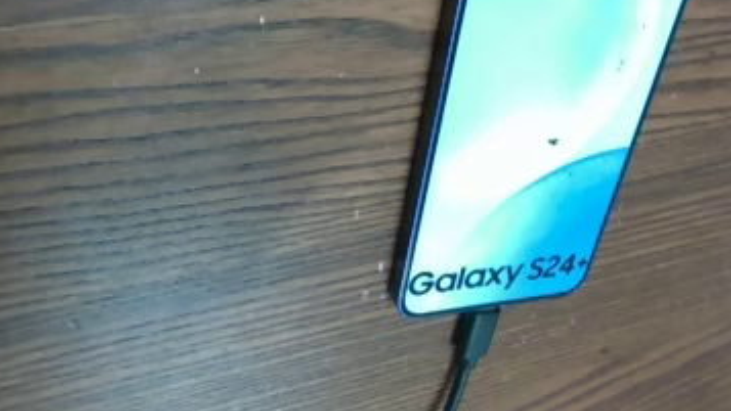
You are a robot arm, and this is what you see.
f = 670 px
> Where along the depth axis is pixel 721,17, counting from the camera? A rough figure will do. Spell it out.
Nine inches
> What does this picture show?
A phone with a lit screen reading "Galaxy S24+" lies on a brown wood-grain surface with a dark cable plugged into its bottom edge.
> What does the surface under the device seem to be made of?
It seems to be made of wood or a wood-look material.
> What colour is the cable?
Black or very dark
